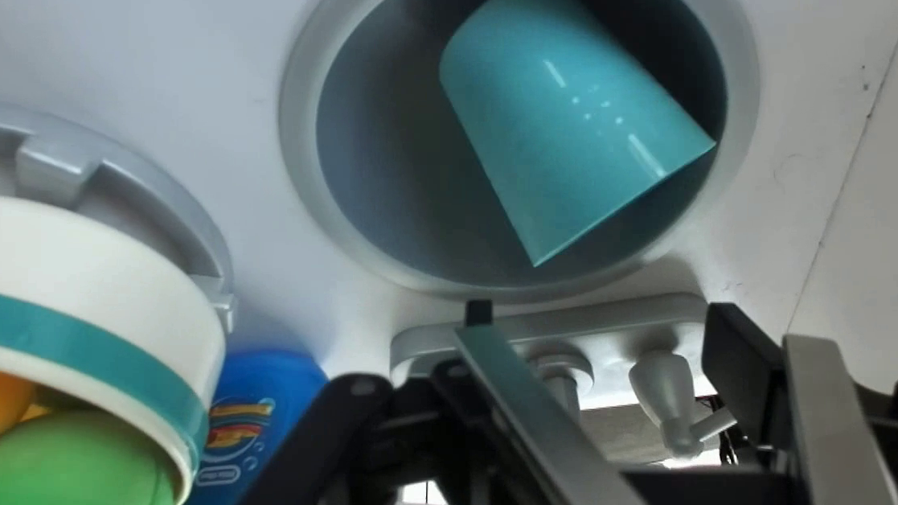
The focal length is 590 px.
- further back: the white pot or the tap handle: tap handle
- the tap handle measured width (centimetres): 2
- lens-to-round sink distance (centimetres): 19
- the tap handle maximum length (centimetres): 5
